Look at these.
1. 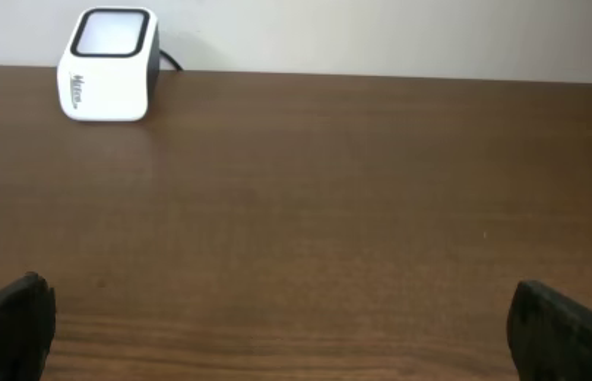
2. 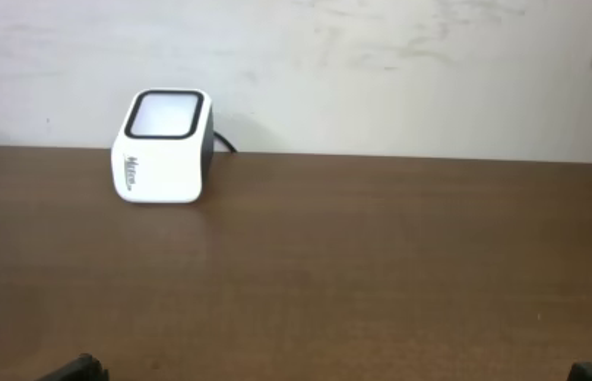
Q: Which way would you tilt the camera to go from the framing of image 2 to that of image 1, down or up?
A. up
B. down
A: B
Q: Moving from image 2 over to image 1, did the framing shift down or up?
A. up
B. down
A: B
